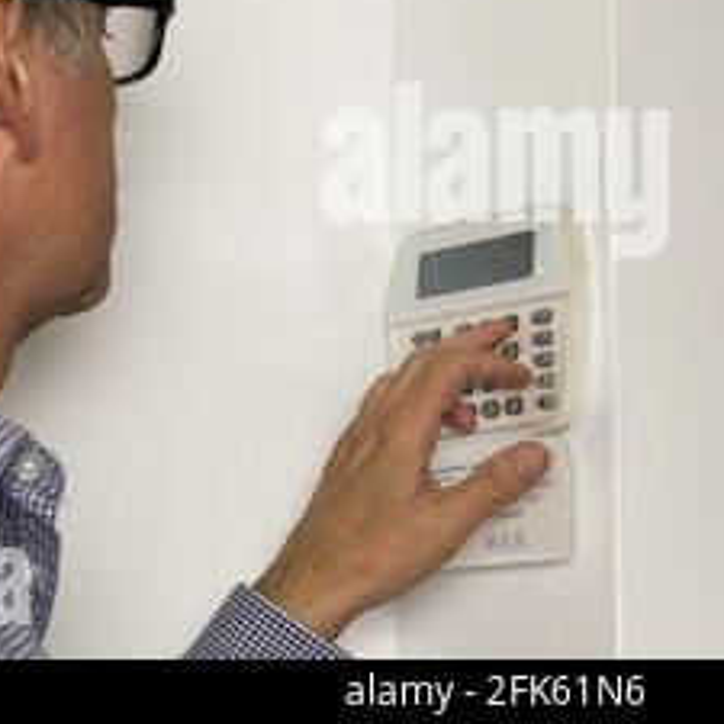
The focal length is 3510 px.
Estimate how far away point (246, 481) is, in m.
1.711
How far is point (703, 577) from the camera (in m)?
1.538
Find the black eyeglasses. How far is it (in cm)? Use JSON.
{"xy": [117, 20], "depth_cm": 160.0}
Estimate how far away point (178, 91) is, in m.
1.731
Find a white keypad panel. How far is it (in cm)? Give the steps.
Location: (522, 349)
Opposite edges: (394, 336), (564, 381)
Span in pixels = √((564 - 394)² + (381 - 336)²) = 176 px
Actual span ≈ 7.9 cm
Depth = focal length × actual span / span in pixels = 3510 × 7.9 / 176 = 157.6 cm
